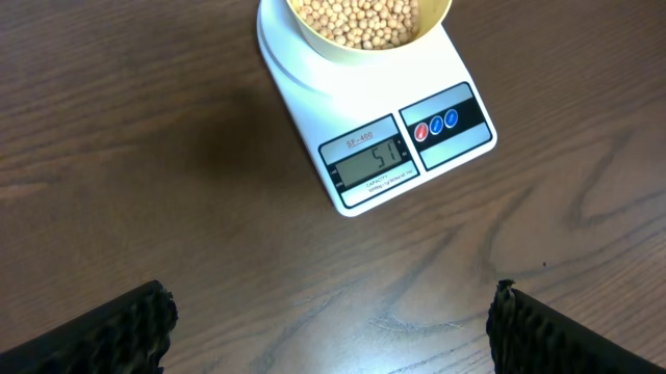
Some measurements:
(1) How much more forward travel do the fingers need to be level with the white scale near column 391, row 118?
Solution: Roughly 200 millimetres.
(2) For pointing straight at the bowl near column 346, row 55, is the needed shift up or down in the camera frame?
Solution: Up, toward the bowl.
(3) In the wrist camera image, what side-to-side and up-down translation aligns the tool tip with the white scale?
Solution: 45 millimetres to the right and 2 millimetres up, roughly.
